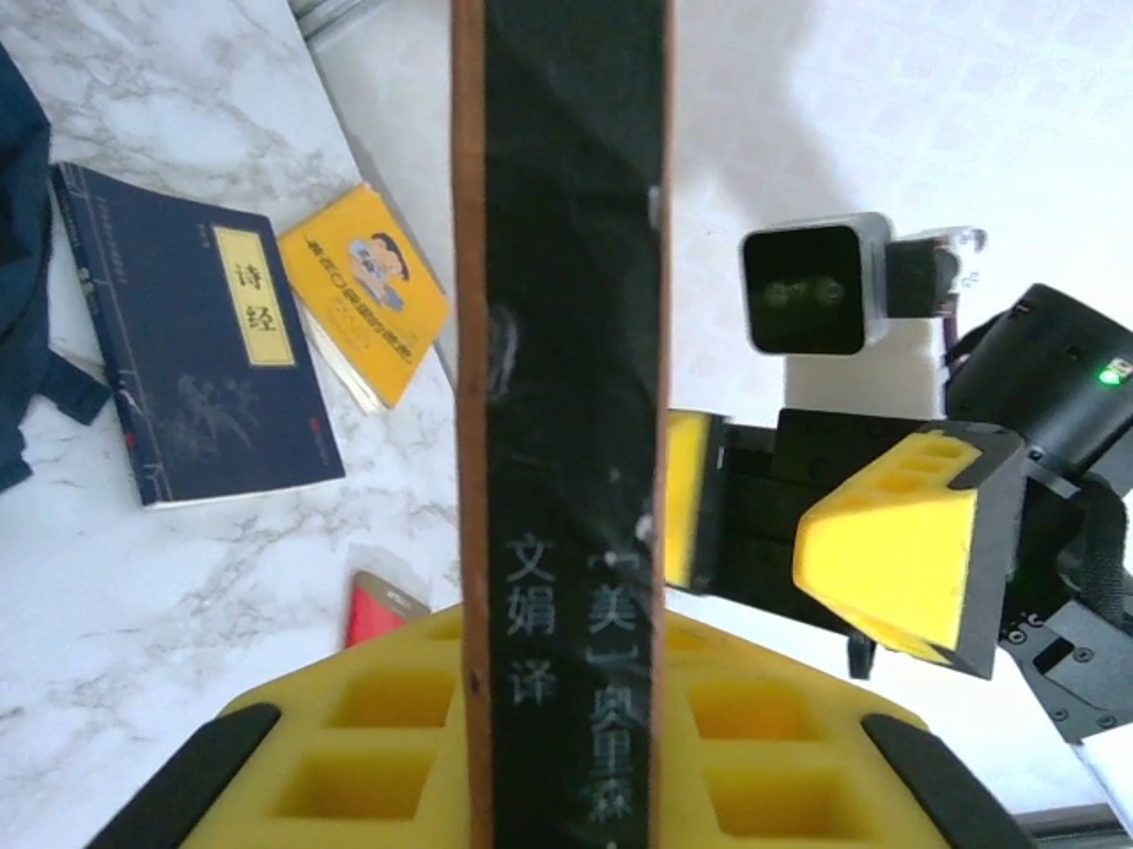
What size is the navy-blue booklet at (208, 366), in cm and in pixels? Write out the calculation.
True size ≈ 18.4 cm
Edges: (160, 193), (245, 494)
Size in the image = sqrt((245 - 160)^2 + (494 - 193)^2) = 313 px
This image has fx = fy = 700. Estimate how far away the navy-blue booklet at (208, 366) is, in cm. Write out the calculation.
Distance = focal length * true size / size in the image = 700 * 18.4 / 313 = 41.2 cm
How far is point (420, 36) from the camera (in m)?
0.682
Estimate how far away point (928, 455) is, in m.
0.166
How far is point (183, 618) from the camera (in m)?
0.329
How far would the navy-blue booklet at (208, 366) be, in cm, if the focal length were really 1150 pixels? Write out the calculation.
Distance = focal length * true size / size in the image = 1150 * 18.4 / 313 = 67.6 cm
